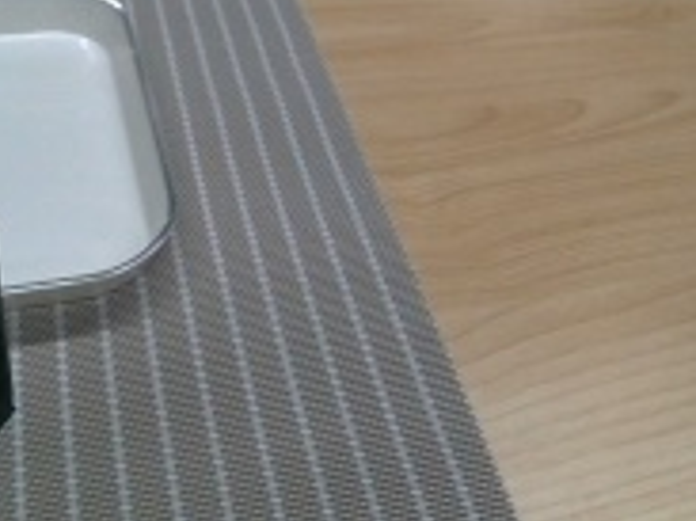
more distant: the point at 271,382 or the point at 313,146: the point at 313,146
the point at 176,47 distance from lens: 337 mm
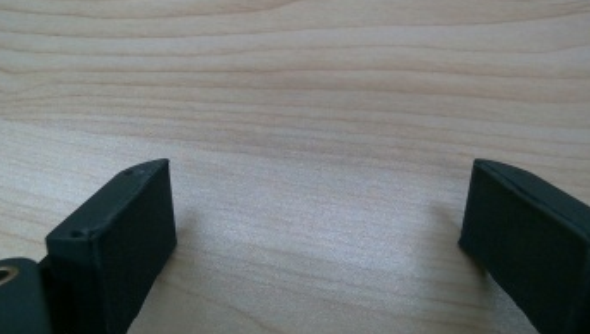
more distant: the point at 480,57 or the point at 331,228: the point at 480,57
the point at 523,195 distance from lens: 73 mm
